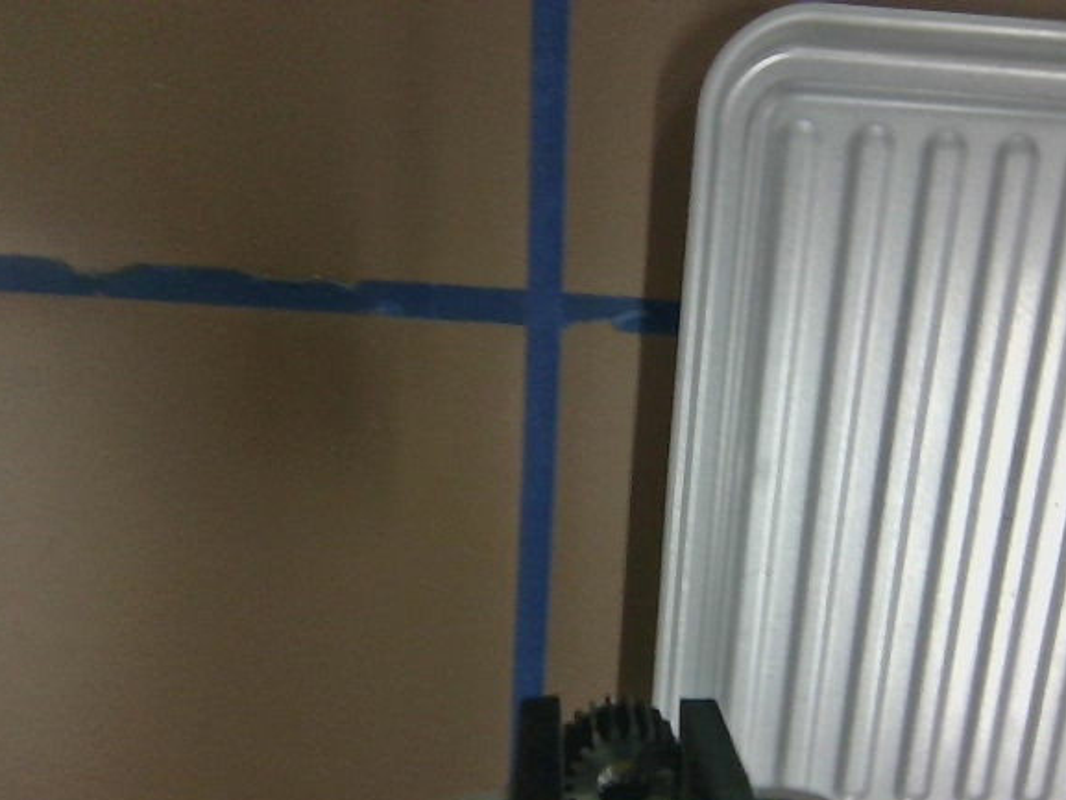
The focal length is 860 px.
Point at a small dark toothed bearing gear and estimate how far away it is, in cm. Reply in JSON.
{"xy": [619, 743], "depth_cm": 14.2}
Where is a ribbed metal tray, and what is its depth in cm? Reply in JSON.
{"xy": [904, 571], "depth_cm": 26.3}
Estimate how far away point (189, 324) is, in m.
0.242
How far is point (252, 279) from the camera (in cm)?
24.0
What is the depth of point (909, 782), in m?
0.281
